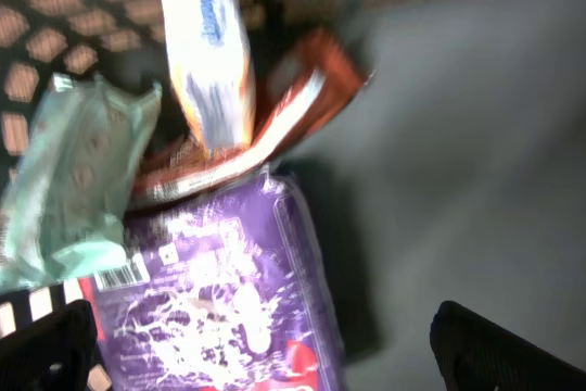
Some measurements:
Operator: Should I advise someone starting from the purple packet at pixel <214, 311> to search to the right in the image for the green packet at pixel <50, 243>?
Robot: No.
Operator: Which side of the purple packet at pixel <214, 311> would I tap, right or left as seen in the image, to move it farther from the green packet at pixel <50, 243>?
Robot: Left.
